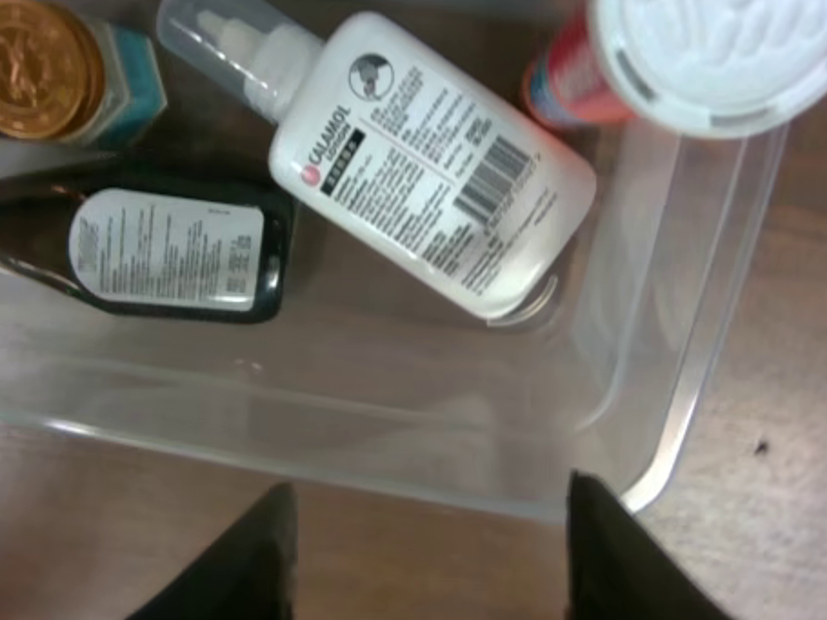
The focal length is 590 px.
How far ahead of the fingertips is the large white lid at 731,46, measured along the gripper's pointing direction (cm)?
About 0.8 cm
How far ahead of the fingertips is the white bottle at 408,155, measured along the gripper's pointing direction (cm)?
About 11.0 cm
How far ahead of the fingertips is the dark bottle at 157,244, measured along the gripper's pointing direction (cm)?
About 10.0 cm
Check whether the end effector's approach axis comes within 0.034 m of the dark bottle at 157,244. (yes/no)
No
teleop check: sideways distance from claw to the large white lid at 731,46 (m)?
Right by 0.040 m
